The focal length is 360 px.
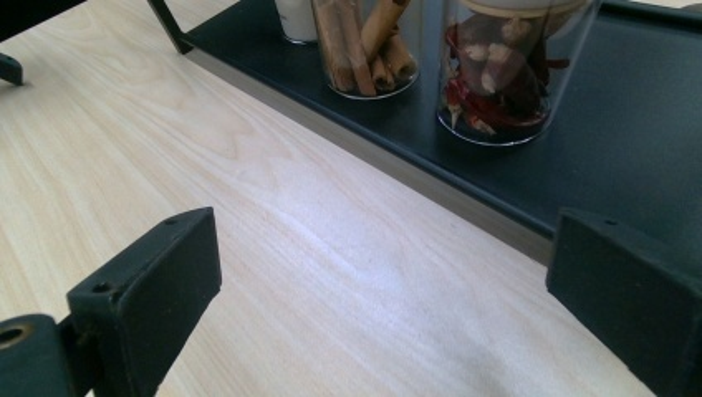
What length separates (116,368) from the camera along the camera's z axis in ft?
0.200

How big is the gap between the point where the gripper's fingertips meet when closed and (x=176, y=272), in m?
0.059

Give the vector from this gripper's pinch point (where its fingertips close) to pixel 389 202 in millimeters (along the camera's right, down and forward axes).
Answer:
(12, -4, 81)

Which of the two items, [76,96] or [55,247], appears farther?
[76,96]

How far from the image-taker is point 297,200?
0.203 meters

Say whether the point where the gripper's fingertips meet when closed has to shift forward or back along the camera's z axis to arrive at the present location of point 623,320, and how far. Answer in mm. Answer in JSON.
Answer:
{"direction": "back", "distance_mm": 38}

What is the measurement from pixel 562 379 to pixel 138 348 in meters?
0.145

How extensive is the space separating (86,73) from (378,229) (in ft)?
1.030

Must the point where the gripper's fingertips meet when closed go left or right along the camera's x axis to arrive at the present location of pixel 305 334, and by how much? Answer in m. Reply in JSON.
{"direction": "left", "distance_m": 0.029}

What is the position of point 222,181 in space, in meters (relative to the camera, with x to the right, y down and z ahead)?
(-0.078, -0.010, 0.220)

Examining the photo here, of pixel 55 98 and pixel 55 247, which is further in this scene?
pixel 55 98

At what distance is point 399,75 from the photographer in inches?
8.82

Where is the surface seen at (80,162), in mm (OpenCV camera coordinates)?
(-190, -25, 251)

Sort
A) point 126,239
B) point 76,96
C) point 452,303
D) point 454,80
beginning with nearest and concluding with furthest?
1. point 452,303
2. point 454,80
3. point 126,239
4. point 76,96

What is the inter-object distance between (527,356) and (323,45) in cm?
19.0

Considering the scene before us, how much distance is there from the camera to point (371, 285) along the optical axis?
16.8cm

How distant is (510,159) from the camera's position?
0.610 feet

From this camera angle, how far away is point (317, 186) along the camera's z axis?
20.8cm

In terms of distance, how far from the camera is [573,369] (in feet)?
0.450

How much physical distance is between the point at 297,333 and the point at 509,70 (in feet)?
0.495

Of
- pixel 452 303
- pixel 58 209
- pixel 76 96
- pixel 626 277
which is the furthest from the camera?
pixel 76 96

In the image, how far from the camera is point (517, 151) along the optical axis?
0.189 meters

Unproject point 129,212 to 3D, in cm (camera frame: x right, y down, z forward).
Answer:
(-13.3, 0.9, 21.7)

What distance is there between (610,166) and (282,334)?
6.96 inches

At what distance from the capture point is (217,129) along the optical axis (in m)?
0.249

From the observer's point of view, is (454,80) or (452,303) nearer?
(452,303)

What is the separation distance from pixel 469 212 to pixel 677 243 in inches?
3.32
